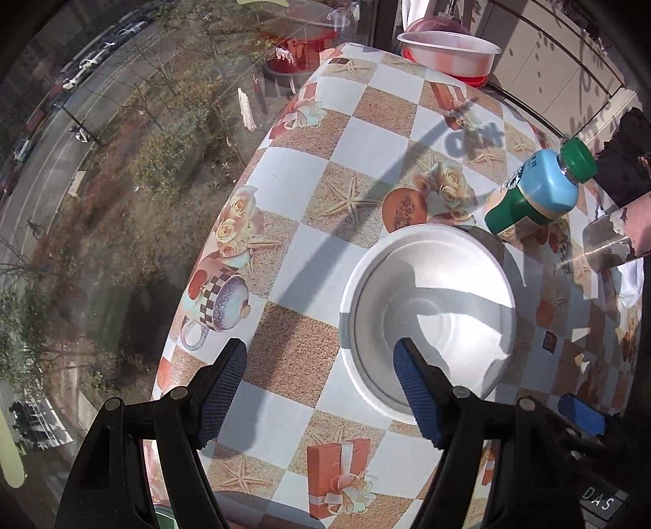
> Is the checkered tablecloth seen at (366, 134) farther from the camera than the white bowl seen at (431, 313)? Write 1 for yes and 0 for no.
1
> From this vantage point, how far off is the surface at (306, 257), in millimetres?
I'd estimate 196 mm.
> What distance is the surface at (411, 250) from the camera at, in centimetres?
Its depth is about 16.3 cm.
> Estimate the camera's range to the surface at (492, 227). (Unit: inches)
I'd say 7.5 in.
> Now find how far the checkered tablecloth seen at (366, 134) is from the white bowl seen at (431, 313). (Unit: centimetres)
Looks like 17.8 cm.
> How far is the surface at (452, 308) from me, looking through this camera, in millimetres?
The surface at (452, 308) sits about 179 mm away.
